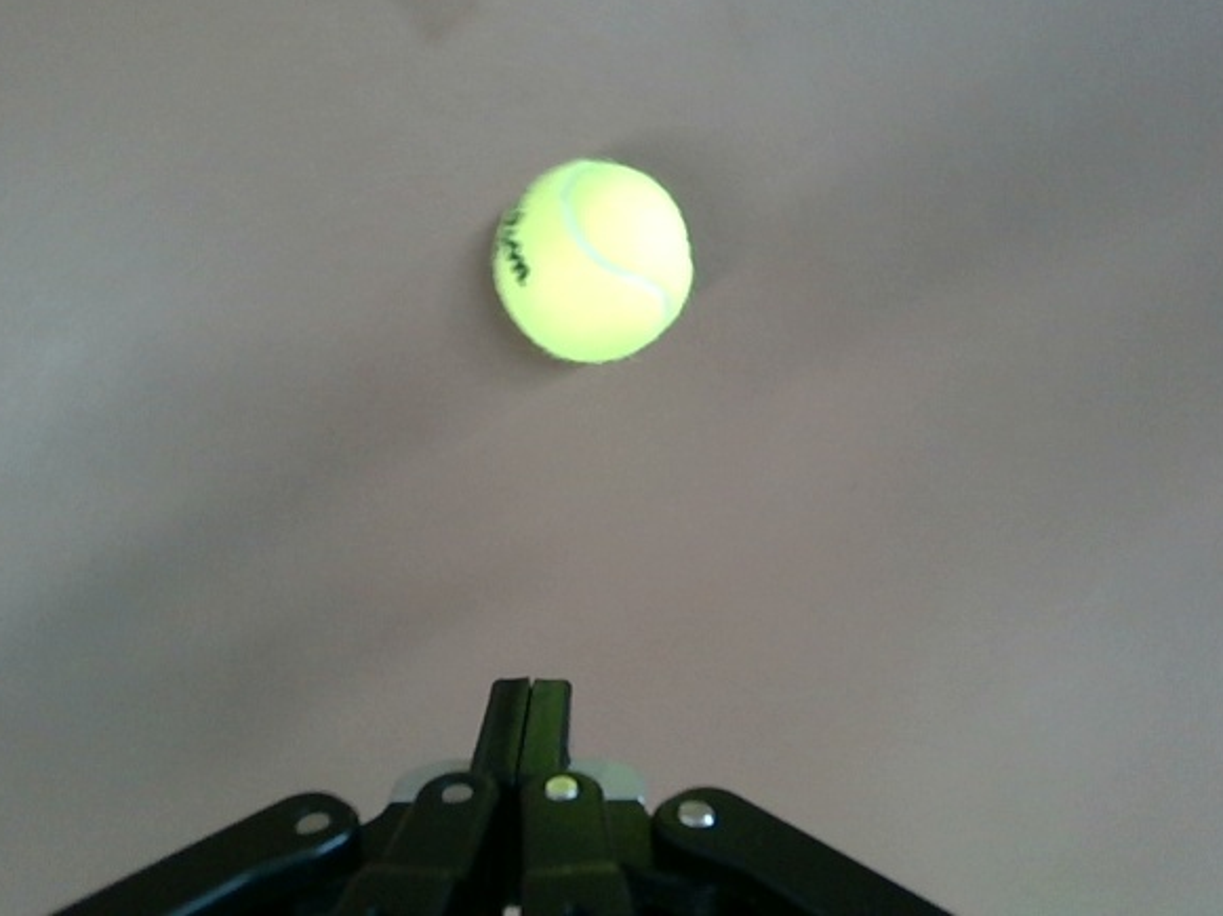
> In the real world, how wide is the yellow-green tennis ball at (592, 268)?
7 centimeters
